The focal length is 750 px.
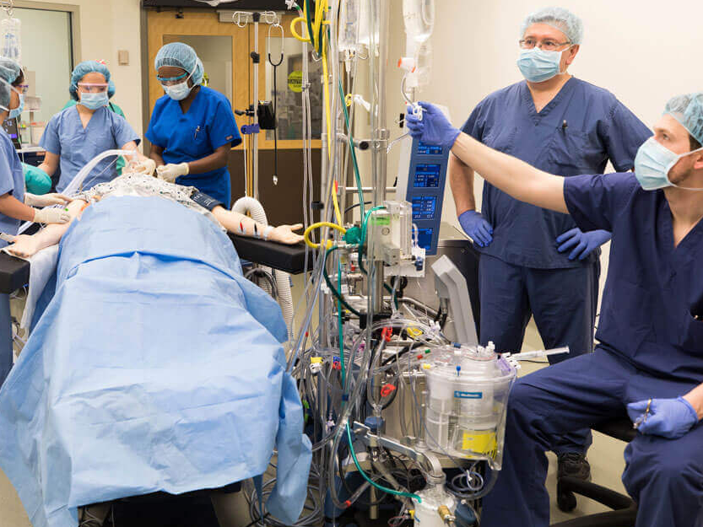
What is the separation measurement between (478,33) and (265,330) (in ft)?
11.1

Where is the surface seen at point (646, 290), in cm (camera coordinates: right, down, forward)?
(69, 6, 177)

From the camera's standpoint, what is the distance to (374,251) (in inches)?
68.0

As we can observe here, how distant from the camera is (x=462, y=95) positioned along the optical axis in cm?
484

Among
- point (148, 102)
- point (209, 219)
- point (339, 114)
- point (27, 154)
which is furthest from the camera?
point (148, 102)

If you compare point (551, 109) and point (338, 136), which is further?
point (551, 109)

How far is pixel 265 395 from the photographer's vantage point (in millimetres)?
1496

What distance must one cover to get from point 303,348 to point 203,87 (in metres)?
1.66

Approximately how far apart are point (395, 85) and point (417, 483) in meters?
4.64

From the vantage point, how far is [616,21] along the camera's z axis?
3.40 meters

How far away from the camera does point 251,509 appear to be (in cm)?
213

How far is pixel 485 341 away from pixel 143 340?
1232 millimetres

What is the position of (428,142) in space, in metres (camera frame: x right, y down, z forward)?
(0.19, -0.30, 1.88)

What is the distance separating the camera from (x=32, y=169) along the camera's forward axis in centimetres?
330

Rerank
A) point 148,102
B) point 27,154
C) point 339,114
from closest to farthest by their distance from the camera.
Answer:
point 339,114, point 27,154, point 148,102

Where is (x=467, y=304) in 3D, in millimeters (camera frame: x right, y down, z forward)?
(272, 97, 1772)

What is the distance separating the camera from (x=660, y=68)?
3163mm

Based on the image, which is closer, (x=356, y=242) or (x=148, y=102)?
(x=356, y=242)

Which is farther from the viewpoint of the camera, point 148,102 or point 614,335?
point 148,102

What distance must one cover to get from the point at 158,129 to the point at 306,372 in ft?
5.35

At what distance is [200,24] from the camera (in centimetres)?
591

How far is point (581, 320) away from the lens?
7.52 feet

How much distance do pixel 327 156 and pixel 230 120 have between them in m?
1.28
